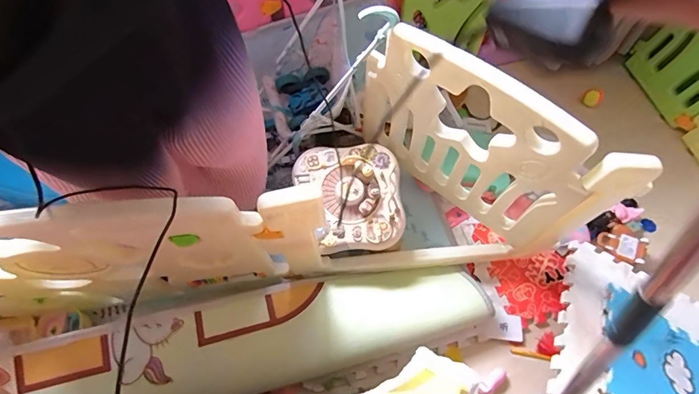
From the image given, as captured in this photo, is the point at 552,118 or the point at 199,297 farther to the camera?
the point at 199,297

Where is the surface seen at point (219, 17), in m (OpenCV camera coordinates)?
(-0.206, -0.285, 0.620)

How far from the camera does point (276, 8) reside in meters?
1.117

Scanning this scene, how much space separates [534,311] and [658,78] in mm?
1093

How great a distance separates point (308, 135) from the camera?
3.684ft

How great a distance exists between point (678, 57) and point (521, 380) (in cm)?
131.3

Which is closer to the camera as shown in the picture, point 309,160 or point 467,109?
point 309,160

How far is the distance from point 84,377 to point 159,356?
151mm

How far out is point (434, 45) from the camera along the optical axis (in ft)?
2.479

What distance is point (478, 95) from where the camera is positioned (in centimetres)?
140.1

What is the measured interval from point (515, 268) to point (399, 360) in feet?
1.540

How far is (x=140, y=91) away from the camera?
599 millimetres

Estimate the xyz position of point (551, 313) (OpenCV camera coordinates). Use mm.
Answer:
(595, 343, 1146)

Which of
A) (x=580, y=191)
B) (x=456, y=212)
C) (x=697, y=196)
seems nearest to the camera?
(x=580, y=191)

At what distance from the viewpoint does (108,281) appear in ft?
2.981

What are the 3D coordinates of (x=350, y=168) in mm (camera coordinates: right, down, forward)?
(4, -76, 1053)

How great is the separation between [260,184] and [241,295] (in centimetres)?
28.8

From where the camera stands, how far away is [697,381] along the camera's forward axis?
0.961m

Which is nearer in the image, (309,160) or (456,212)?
(309,160)

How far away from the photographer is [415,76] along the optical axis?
2.784ft

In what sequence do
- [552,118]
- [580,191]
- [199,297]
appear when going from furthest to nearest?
[199,297] → [580,191] → [552,118]

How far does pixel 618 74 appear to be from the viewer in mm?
1626

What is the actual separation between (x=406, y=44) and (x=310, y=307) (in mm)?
659
